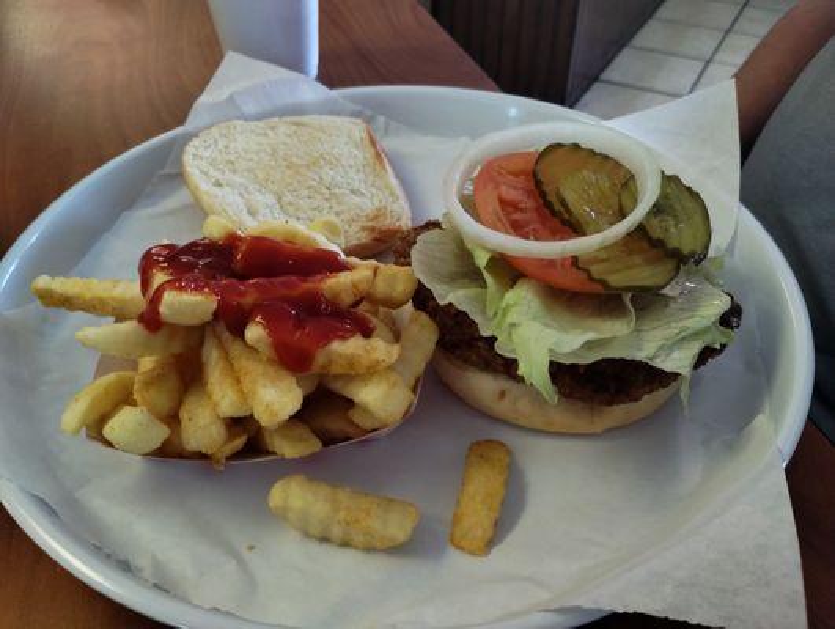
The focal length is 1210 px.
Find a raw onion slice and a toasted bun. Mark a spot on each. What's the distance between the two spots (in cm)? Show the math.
Raw onion slice: pixel (543, 139), depth ≈ 50.5 cm
Toasted bun: pixel (535, 406), depth ≈ 48.6 cm
Gap across the image ≈ 11.0 cm
Depth gap = 50.5 − 48.6 = 1.9 cm
Total distance = √(gap across the image² + depth gap²) = √(11.0² + 1.9²) = 11.2 cm
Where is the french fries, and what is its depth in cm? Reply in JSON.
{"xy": [239, 365], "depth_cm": 43.6}
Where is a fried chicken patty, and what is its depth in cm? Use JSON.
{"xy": [563, 376], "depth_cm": 47.1}
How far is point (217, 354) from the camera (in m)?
0.44
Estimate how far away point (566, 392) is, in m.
0.47
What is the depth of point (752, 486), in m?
0.42
